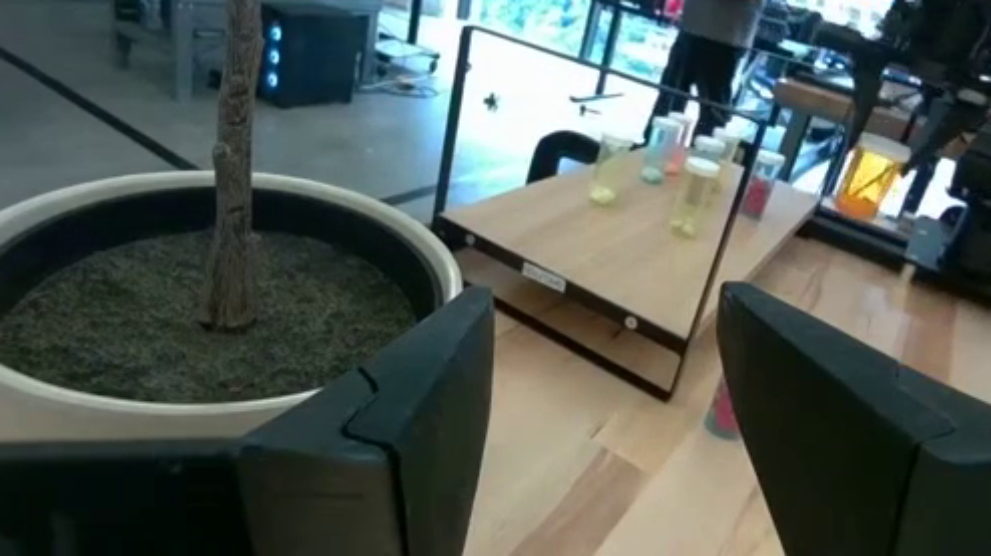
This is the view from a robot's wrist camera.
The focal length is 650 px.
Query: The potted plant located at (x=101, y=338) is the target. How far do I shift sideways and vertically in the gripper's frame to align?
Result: left by 12.7 centimetres and down by 3.6 centimetres
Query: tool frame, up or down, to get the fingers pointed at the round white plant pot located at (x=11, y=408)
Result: down
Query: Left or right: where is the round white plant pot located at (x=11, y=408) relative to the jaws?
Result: left
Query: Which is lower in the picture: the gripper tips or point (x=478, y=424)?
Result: point (x=478, y=424)
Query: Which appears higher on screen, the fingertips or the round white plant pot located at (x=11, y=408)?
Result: the fingertips
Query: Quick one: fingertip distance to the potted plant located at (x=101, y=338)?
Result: approx. 14.1 centimetres
